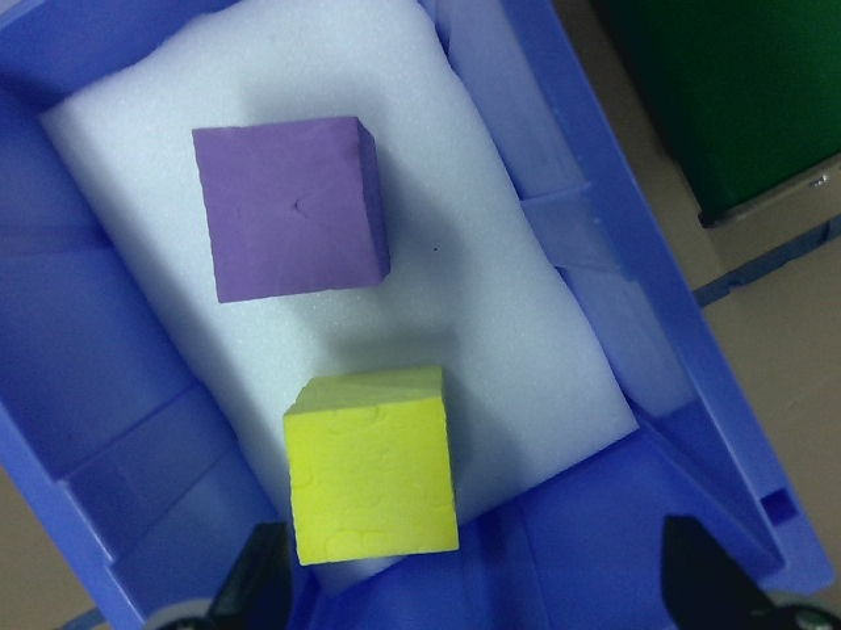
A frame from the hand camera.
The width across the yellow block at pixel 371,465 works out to 6.0 centimeters.
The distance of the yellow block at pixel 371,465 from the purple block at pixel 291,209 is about 9.6 centimeters.
